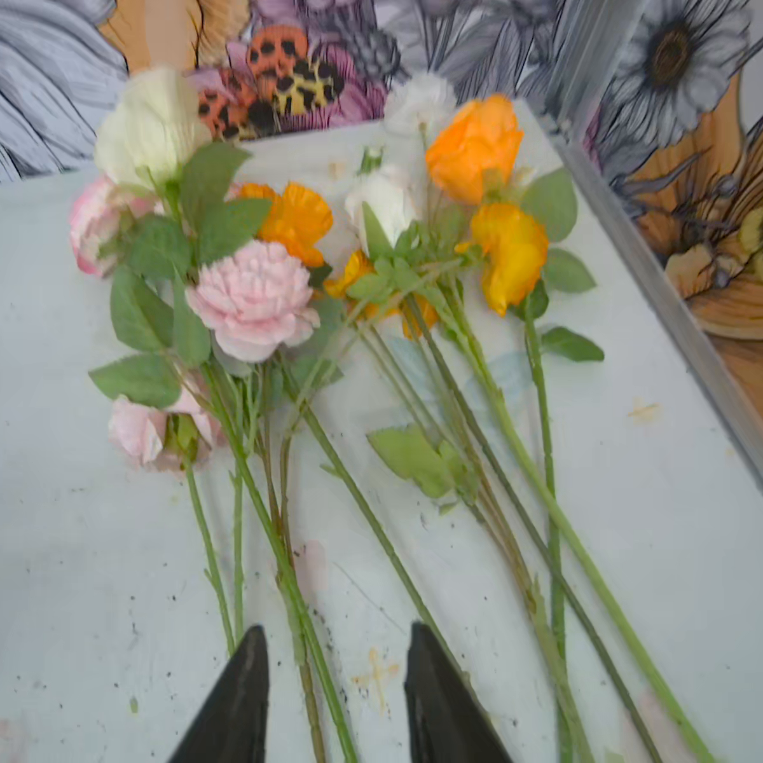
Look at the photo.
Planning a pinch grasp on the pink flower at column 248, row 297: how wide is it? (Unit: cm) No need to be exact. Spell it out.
six centimetres
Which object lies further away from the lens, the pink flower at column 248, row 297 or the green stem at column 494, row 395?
the green stem
